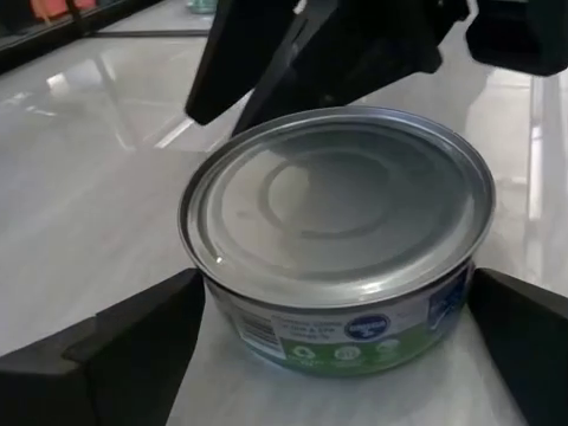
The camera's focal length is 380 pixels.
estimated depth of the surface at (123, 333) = 0.069 meters
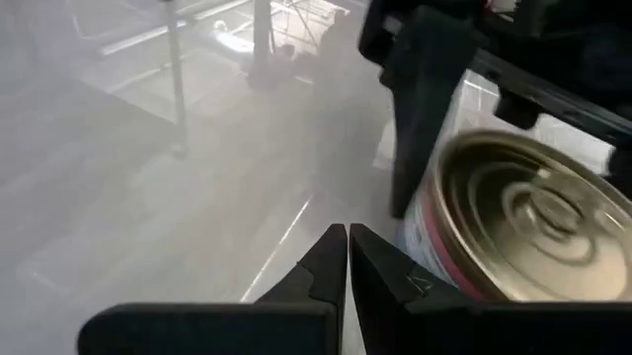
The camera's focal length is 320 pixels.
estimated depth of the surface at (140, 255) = 0.119 meters
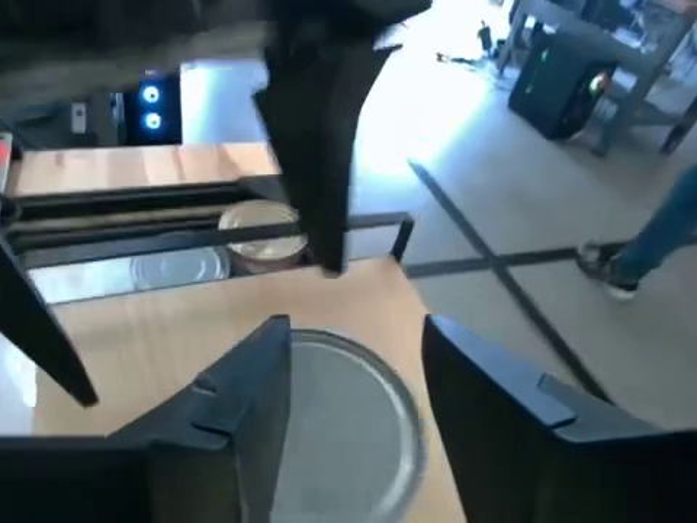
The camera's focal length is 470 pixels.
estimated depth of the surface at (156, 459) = 0.035 meters
